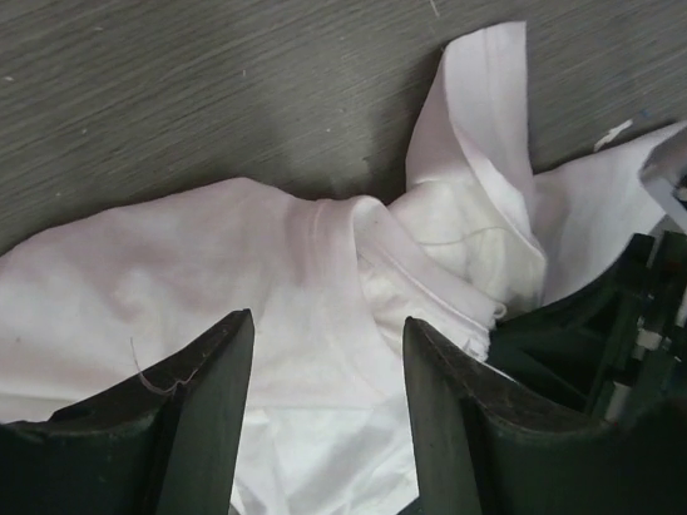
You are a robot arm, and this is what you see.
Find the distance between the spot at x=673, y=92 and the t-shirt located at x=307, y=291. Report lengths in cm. 28.2 cm.
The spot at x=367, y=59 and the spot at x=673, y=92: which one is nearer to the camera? The spot at x=367, y=59.
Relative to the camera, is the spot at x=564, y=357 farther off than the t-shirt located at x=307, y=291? Yep.
